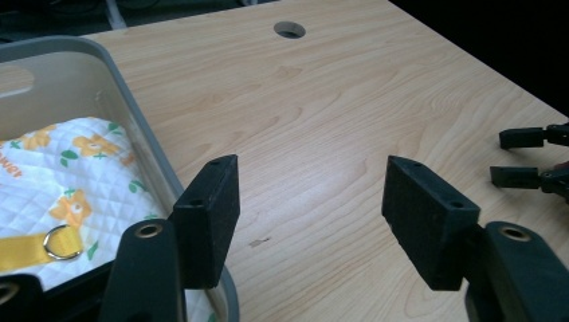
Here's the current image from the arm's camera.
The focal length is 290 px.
Are the camera and point (x=463, y=205) separated by more than 1.4 in?
yes
Compare the depth of point (x=509, y=208) and the quilted cloth at (x=73, y=179). Which is farther?
point (x=509, y=208)
Straight-line distance, point (x=509, y=208) to point (x=149, y=144) (inches)? Just the number.
13.5
Which object, point (x=418, y=212) or point (x=149, y=144), has more distance to the camera?
point (x=149, y=144)
what is distance of point (x=367, y=20) to the camera
In inches, please. Just the number.
19.6
